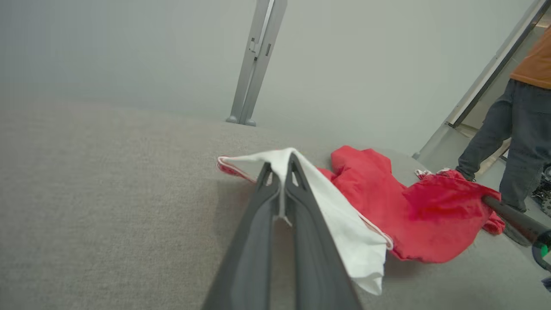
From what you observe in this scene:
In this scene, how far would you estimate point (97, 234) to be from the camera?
17.9 centimetres

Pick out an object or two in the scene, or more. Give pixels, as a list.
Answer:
- white cloth (340, 224)

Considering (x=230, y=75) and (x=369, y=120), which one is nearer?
(x=230, y=75)

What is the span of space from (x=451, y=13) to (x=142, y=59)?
104.7 cm

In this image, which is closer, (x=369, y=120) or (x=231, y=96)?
(x=231, y=96)

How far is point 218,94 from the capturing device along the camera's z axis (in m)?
0.679

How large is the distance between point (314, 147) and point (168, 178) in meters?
0.300

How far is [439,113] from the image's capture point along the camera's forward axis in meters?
0.989

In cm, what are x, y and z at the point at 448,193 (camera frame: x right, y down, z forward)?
(26.1, 6.8, 30.8)

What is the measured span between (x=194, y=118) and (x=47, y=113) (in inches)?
8.13

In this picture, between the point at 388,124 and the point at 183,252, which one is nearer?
the point at 183,252

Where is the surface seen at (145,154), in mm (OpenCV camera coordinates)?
(-171, 8, 273)

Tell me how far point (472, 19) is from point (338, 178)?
0.954m

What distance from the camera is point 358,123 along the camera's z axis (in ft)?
2.953

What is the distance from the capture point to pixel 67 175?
0.214 meters

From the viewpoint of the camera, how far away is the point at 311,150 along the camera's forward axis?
17.11 inches

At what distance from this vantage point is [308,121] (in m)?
0.829

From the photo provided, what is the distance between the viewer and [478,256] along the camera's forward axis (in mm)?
341
